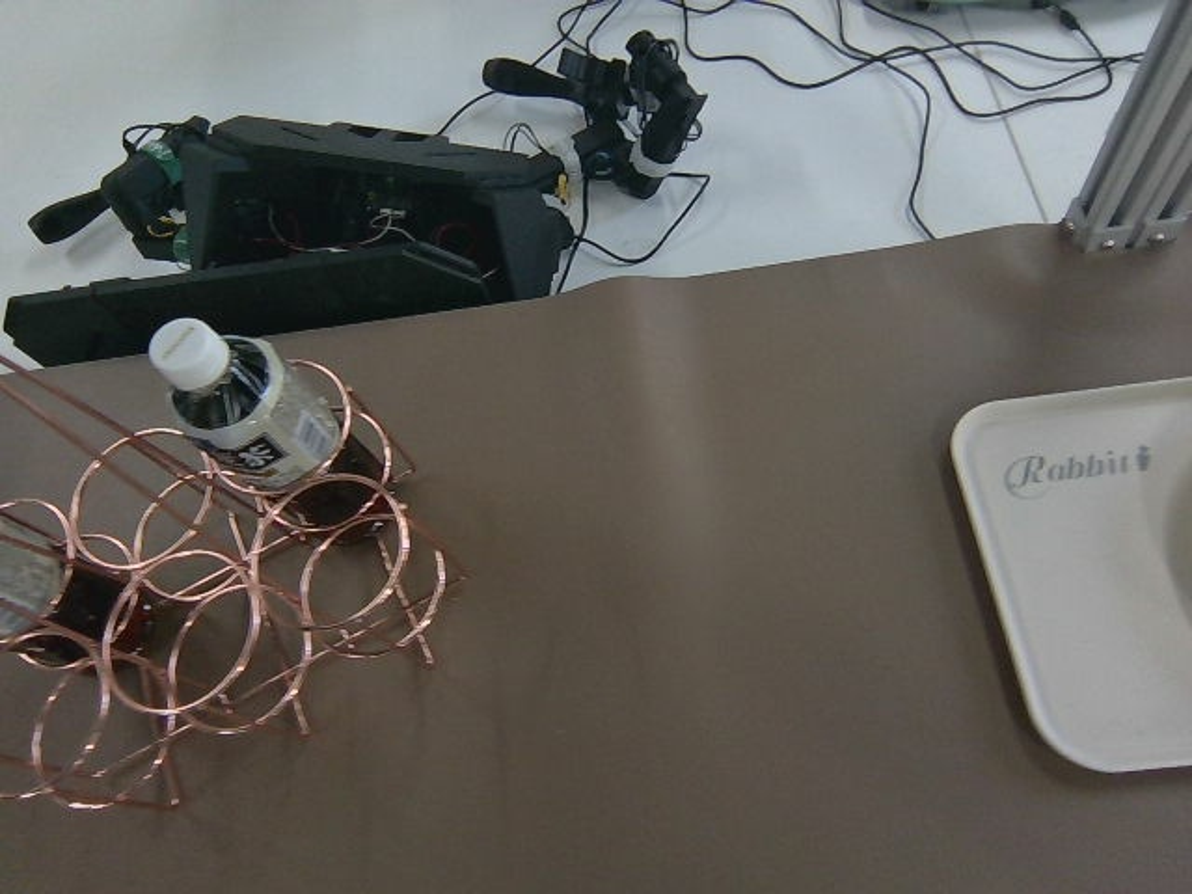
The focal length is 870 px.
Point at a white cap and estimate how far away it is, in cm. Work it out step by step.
Location: (189, 352)
Edge pixels: (167, 376), (213, 330)
Size in the image = √((213 - 167)² + (376 - 330)²) = 65 px
Actual size ≈ 3.0 cm
Depth = focal length · actual size / size in the image = 870 · 3.0 / 65 = 40.2 cm
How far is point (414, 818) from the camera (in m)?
0.56
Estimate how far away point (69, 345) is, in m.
0.72
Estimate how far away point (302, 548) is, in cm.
63.3
